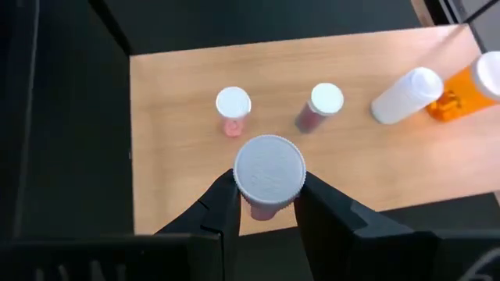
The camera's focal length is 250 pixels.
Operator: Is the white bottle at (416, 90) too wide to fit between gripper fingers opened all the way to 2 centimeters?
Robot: yep
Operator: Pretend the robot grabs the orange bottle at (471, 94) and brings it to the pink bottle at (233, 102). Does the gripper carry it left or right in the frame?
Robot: left
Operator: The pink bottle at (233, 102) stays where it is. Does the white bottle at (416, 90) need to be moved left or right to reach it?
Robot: left
